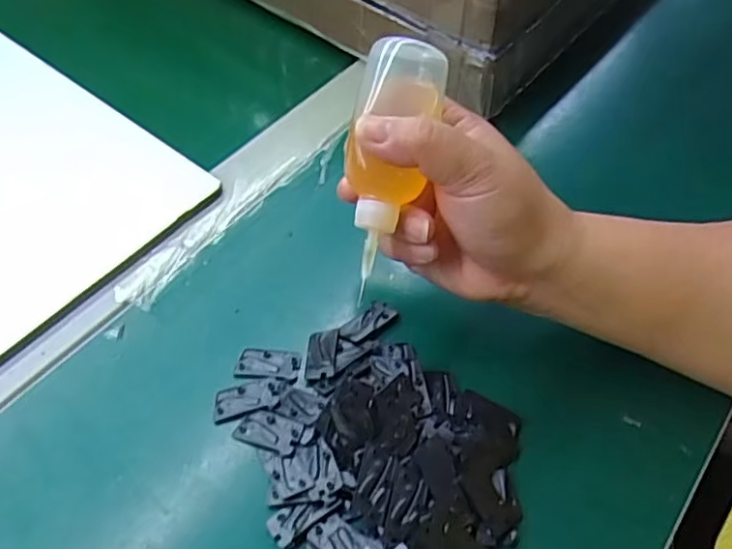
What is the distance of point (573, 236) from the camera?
307 mm

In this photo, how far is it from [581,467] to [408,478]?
9.2 centimetres

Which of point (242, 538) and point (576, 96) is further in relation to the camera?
point (576, 96)

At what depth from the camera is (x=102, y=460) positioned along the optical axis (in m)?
0.337

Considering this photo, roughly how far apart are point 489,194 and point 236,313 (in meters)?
0.172

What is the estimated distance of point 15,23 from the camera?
738 millimetres

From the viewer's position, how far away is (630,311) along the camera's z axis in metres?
0.320

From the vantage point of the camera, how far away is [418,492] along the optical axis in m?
0.317

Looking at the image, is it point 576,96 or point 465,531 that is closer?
point 465,531

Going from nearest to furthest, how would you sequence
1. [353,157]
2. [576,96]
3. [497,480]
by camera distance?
[353,157] → [497,480] → [576,96]

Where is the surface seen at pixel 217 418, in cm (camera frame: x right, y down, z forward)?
(-7.7, 7.4, 34.8)

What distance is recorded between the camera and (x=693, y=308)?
12.48 inches

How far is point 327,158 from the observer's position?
448mm

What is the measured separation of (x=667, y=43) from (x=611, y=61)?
0.194 feet

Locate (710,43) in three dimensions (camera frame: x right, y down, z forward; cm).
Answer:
(28.9, -19.4, 53.1)

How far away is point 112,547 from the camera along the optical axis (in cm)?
31.4

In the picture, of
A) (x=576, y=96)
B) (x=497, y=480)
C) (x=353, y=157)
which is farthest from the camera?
(x=576, y=96)

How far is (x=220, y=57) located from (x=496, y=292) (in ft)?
1.426

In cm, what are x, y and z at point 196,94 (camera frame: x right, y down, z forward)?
(-18.3, -19.6, 71.5)

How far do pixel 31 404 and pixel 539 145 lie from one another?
36.9 centimetres

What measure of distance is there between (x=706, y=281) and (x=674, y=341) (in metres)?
0.035

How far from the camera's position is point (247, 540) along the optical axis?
315mm
